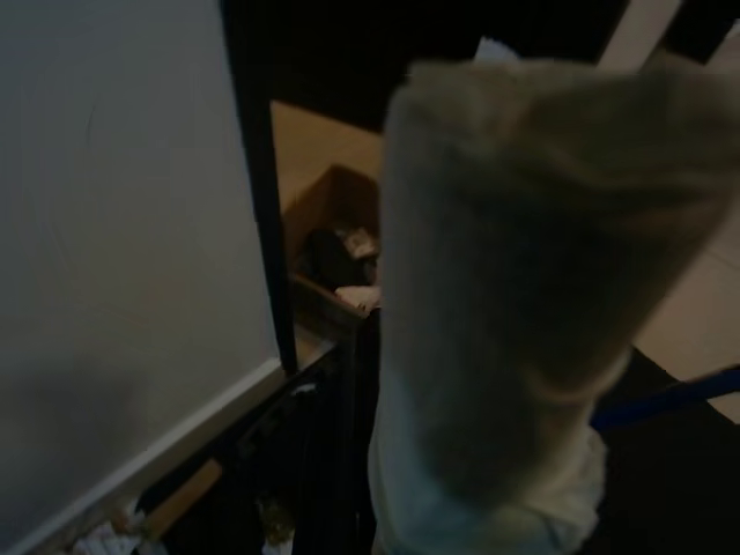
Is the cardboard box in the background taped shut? No, the box is open and has things inside it.
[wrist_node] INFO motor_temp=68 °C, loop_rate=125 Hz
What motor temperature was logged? 68 °C
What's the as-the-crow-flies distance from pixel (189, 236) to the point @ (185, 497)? ~49.2 centimetres
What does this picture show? A dim, blurry view of a pale, wrapped-looking object close to the camera, with a grey panel on the left and an open cardboard box of items on the floor behind.
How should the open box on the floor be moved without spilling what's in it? Keep it upright and support its base.
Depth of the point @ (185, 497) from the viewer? ~75.3 centimetres
